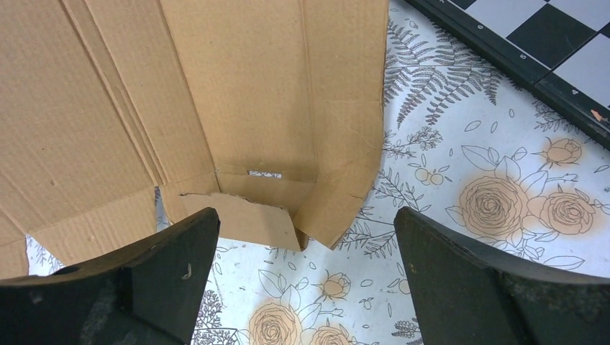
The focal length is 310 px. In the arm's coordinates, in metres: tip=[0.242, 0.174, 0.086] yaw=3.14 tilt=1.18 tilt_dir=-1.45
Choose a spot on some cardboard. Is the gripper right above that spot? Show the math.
Cardboard: pixel (174, 95)
Where the gripper would land: (336, 230)
Gap right in the picture: about -0.100 m
Gap up in the picture: about 0.090 m
Picture right, in the arm's axes = (cos(yaw), sin(yaw)) = (cos(3.14), sin(3.14)) = (-1.000, 0.002)
Picture up, in the arm's axes = (-sin(yaw), cos(yaw)) = (-0.002, -1.000)
Move = gap right * picture right + gap up * picture up = -0.100 * (-1.000, 0.002) + 0.090 * (-0.002, -1.000) = (0.100, -0.090) m
Target = tip + move = (0.242, 0.174) + (0.100, -0.090) = (0.342, 0.084) m
Length of the move = sqrt(0.100^2 + (-0.090)^2) = 0.135 m
Lined up (within 0.02 m)? 0.135 >= 0.02, so no
